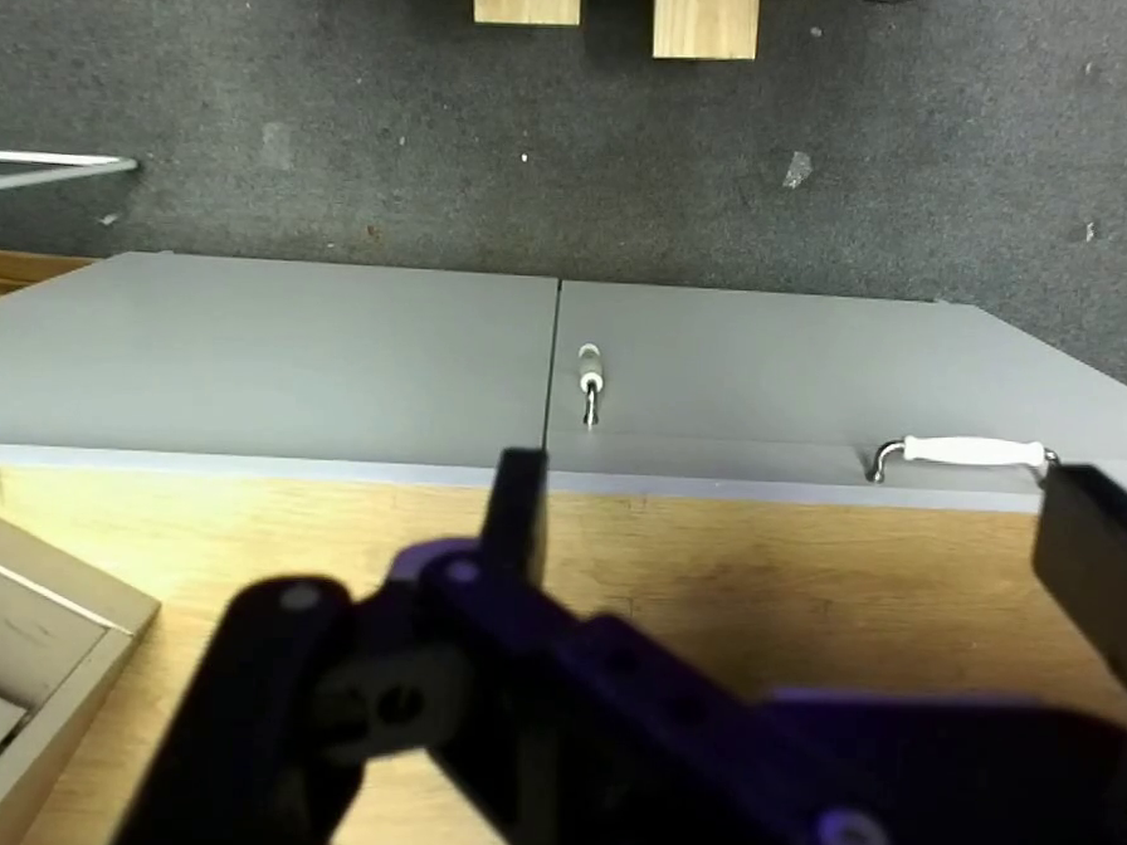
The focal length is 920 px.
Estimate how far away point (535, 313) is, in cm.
118.4
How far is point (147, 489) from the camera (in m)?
0.58
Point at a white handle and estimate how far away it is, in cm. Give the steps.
Pixel: (972, 452)
Endpoints: (863, 459), (1058, 457)
Size in pixels = sqrt((1058 - 863)^2 + (459 - 457)^2) = 195 px
Real size: about 14.1 cm
Distance from the camera = focal length * real size / size in pixels = 920 * 14.1 / 195 = 66.5 cm
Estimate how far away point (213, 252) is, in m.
1.50
